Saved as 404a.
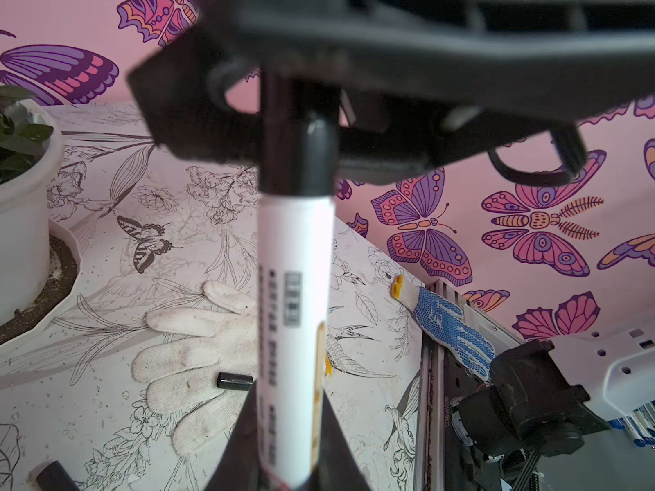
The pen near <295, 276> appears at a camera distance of 44mm.
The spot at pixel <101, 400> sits 206mm from the camera.
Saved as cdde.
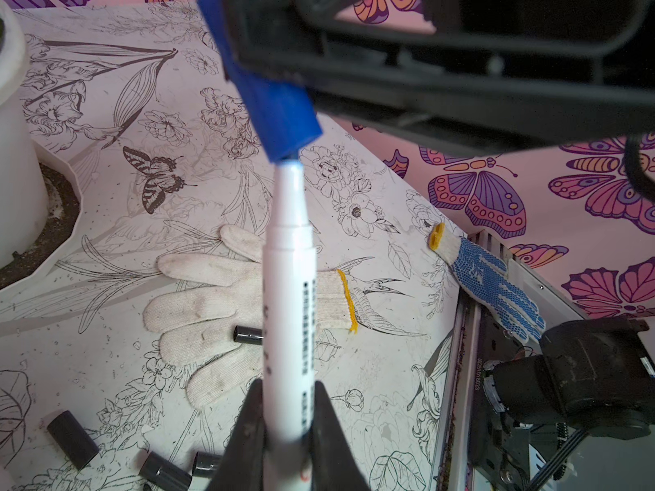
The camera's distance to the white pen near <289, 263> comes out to 63mm.
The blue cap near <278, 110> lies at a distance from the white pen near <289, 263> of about 31mm.
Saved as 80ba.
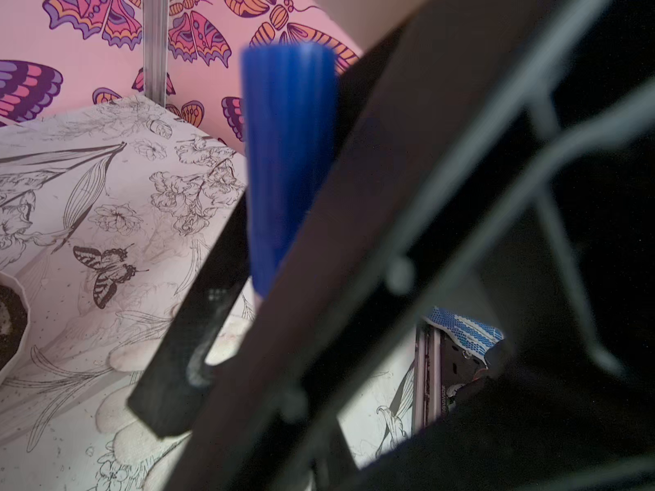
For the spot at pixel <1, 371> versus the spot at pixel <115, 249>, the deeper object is the spot at pixel <115, 249>.
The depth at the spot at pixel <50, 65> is 380mm.
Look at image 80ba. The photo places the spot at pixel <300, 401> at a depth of 27mm.
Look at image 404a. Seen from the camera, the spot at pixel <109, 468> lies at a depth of 187mm.
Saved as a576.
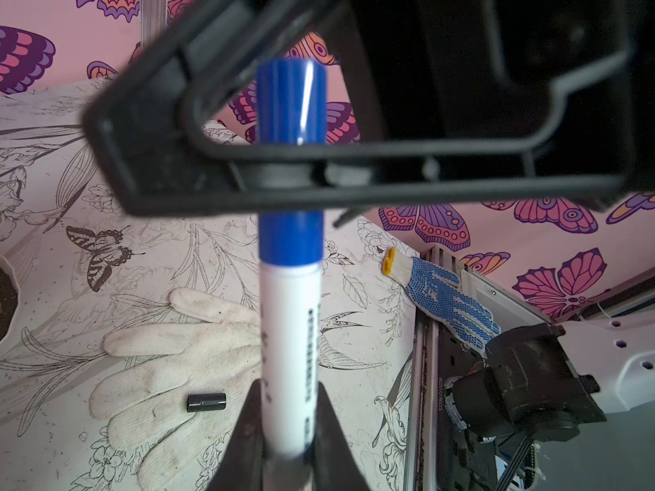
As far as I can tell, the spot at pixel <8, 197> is 264mm from the camera.
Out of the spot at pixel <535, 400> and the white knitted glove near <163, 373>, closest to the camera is the white knitted glove near <163, 373>.
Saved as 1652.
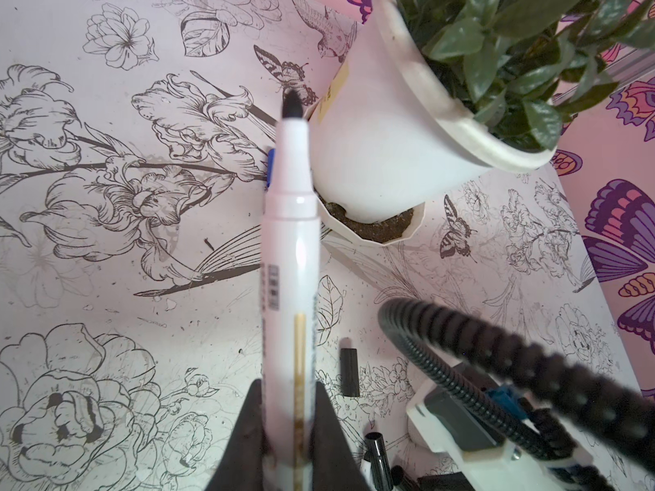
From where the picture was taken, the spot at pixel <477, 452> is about 164mm away.
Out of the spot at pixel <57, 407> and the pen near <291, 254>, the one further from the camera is the spot at pixel <57, 407>.
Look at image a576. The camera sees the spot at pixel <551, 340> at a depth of 305mm.
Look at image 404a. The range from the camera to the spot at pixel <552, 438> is 303mm.
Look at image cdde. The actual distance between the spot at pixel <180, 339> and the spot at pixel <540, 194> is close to 601mm.
